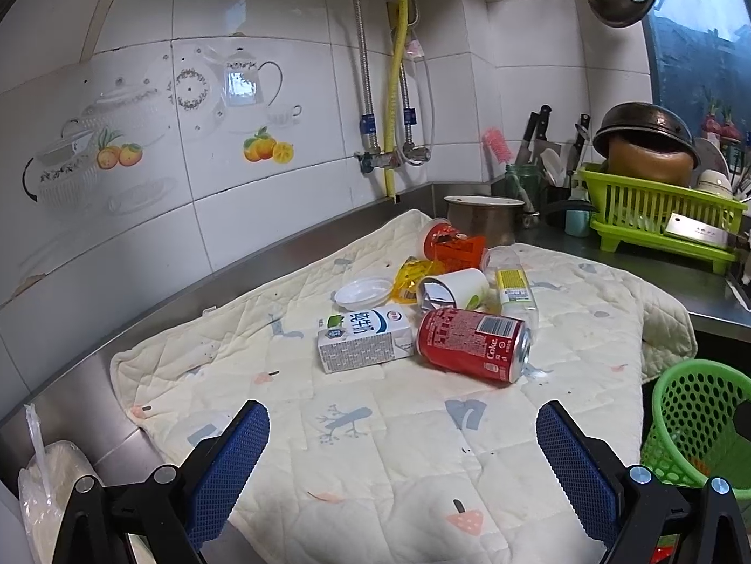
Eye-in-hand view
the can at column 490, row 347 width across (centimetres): 6.4
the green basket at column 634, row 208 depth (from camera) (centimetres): 56.4
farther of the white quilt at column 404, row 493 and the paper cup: paper cup
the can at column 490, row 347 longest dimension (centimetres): 11.6
